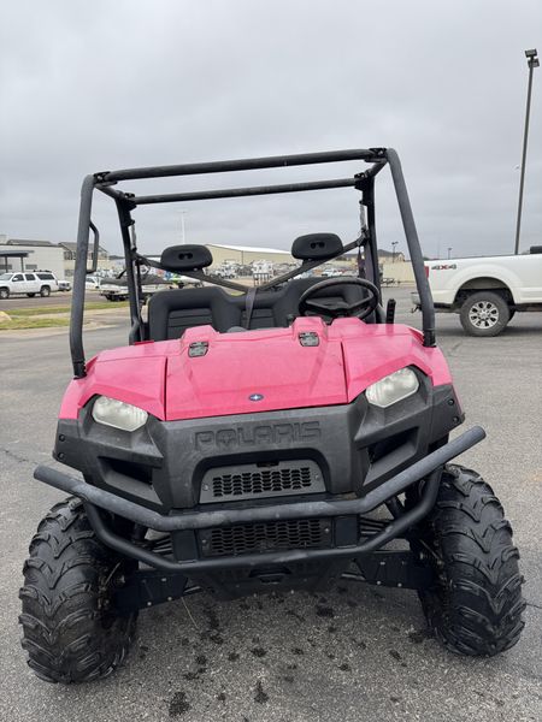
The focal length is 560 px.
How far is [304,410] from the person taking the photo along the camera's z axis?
177 centimetres

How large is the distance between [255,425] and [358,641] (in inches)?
43.0

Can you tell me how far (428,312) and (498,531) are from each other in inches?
32.8

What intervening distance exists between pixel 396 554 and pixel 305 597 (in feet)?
2.27

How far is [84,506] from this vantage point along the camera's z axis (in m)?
1.87

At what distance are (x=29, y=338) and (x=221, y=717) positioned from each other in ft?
44.8

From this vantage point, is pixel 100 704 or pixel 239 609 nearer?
pixel 100 704

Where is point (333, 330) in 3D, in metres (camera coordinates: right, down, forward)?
(0.25, -0.13, 2.31)

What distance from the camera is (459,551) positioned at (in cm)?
194

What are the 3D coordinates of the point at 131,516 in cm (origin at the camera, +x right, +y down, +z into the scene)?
(-43, 48, 174)

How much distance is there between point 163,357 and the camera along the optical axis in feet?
6.88

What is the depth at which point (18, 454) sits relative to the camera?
4.75 m

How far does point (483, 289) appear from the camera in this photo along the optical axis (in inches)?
388

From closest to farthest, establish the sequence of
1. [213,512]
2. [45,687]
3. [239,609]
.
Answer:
[213,512] → [45,687] → [239,609]

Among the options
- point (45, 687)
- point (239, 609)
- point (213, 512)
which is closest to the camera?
point (213, 512)

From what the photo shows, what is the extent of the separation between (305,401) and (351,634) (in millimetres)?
1108

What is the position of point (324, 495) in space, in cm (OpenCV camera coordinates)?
(17, 42, 175)

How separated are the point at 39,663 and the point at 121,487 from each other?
706 millimetres

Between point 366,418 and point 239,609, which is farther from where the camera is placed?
point 239,609

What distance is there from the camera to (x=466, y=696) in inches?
75.4

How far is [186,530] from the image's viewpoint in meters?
1.70

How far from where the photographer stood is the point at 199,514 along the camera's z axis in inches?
67.3
